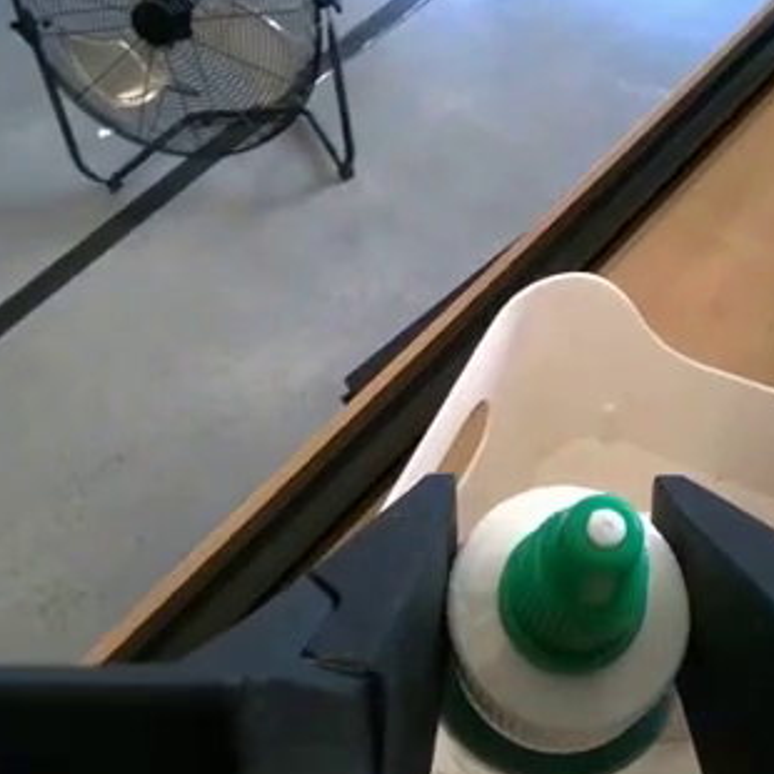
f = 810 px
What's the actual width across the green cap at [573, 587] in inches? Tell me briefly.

About 0.6in, judging by the image.

